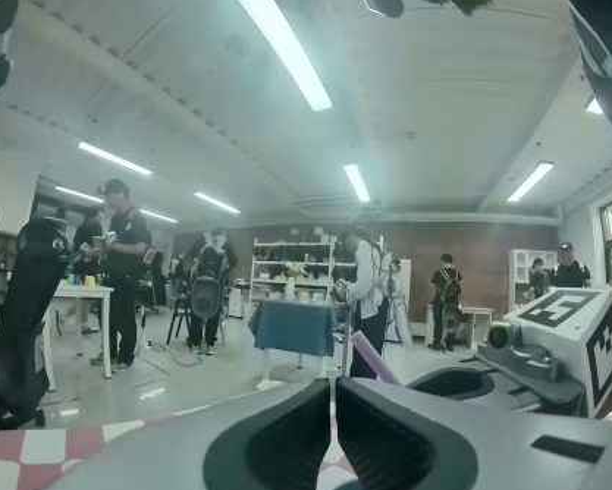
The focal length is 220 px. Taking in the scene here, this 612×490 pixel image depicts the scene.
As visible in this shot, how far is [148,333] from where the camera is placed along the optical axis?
277.0cm

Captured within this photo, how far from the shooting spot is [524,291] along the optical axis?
304.2 cm

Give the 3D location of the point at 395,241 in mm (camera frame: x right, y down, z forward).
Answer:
(1785, -100, 4236)

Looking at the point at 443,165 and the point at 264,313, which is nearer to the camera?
the point at 264,313

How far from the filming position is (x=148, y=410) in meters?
1.09

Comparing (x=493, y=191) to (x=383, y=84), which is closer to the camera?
(x=383, y=84)

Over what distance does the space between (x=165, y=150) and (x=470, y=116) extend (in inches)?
168.50

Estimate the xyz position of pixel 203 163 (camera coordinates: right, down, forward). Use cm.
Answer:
(-178.2, -143.9, 367.6)

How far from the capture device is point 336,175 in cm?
380.7

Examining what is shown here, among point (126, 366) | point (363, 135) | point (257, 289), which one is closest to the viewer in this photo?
point (126, 366)

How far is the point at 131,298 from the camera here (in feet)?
5.73

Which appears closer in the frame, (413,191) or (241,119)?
(241,119)

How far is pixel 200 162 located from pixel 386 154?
119.32 inches

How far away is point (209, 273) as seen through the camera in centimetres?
237.7

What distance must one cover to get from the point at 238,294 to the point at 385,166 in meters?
4.19

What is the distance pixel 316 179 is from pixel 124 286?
334.3cm

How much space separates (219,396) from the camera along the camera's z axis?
4.754 feet

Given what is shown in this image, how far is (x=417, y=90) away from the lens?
6.107ft

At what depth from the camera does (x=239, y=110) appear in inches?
98.25

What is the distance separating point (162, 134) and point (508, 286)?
645.4cm

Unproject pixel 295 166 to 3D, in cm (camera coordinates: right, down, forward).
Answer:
(-17.8, -131.1, 365.9)

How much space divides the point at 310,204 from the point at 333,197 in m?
0.53

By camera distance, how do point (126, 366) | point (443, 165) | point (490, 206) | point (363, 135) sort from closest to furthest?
1. point (126, 366)
2. point (363, 135)
3. point (443, 165)
4. point (490, 206)
